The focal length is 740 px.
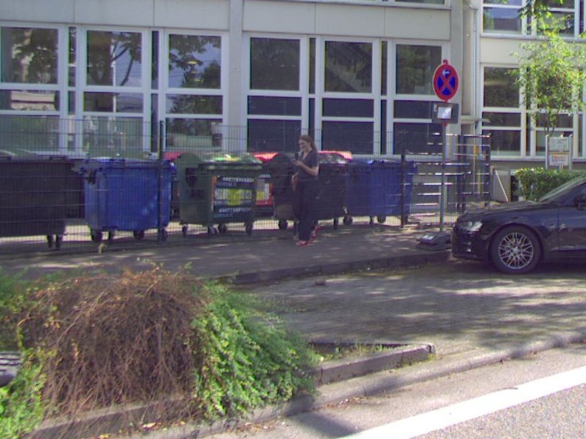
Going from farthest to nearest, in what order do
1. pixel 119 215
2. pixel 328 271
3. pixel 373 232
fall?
pixel 373 232 > pixel 119 215 > pixel 328 271

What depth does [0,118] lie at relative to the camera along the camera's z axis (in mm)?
17535

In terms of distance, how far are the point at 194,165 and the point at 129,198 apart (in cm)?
132

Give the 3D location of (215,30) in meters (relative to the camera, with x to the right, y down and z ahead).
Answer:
(-1.81, -4.29, 17.49)

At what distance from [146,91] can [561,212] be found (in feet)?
35.4

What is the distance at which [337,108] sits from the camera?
707 inches

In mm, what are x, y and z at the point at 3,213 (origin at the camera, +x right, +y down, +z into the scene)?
(-3961, -108, 10869)

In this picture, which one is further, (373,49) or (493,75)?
(493,75)

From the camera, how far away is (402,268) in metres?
10.9

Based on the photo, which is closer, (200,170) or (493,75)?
(200,170)

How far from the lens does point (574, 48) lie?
19354 mm

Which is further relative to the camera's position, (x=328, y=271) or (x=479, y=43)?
(x=479, y=43)

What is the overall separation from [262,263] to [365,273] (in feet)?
4.75

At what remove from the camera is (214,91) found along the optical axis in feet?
57.9

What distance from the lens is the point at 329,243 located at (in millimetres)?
12340

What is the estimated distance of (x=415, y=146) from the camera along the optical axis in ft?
48.2

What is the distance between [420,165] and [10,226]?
1029cm

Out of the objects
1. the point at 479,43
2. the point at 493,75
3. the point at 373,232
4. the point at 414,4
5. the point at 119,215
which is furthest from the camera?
the point at 493,75

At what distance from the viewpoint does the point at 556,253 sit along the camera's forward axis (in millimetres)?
9681

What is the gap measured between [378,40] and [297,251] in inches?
322

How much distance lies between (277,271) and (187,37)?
34.8 ft

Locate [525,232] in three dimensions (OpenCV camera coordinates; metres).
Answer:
(3.14, 0.18, 9.77)

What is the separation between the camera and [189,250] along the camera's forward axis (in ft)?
38.4
